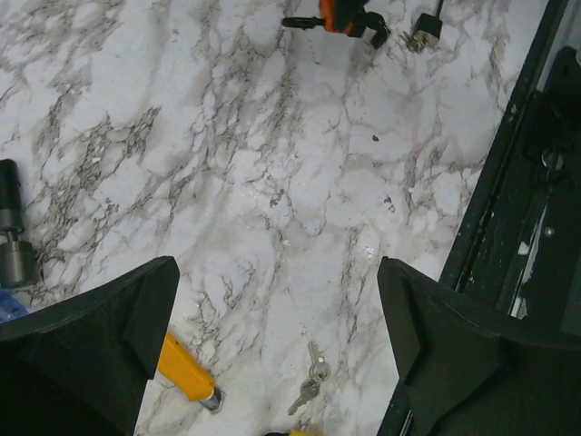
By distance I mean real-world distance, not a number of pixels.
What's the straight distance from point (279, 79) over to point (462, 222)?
0.283 metres

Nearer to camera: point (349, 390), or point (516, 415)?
point (516, 415)

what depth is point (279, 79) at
0.436 metres

